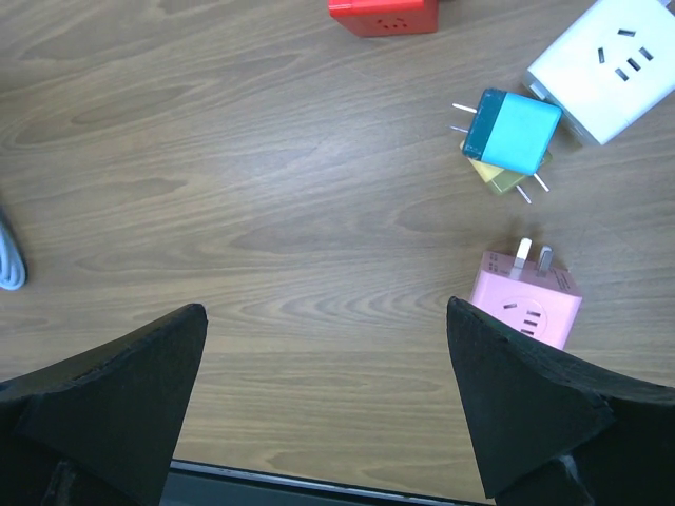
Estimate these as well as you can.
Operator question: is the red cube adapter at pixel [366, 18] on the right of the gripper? yes
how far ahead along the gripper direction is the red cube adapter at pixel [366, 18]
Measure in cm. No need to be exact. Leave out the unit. 20
